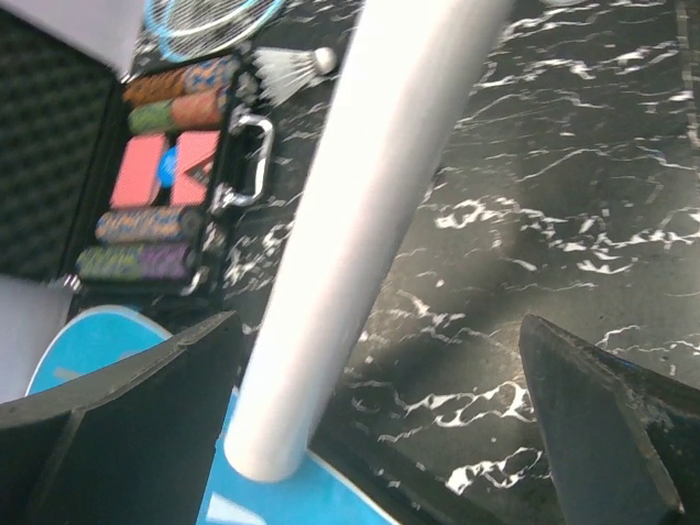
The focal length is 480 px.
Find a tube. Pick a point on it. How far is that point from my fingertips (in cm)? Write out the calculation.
Where the fingertips would meet: at (379, 325), depth ≈ 14.9 cm
Tube: at (423, 43), depth ≈ 20.1 cm
Ahead = object depth - fingertip depth = 20.1 - 14.9 = 5.2 cm
Right of the fingertips ≈ 1.8 cm
Down from the fingertips ≈ -11.3 cm
Distance = √(ahead² + right² + down²) = √(5.2² + 1.8² + (-11.3)²) = 12.6 cm
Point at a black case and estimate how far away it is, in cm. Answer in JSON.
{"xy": [30, 137], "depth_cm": 55.3}
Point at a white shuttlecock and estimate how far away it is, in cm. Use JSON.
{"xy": [290, 68], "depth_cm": 52.0}
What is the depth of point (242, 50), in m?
0.551
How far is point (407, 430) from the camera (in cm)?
38.5
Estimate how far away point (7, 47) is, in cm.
53.9
